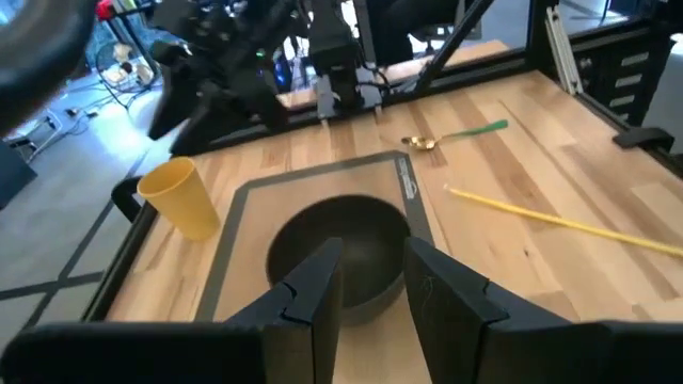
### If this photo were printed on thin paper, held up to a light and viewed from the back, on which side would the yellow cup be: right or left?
right

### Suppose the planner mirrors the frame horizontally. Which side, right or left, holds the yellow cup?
right

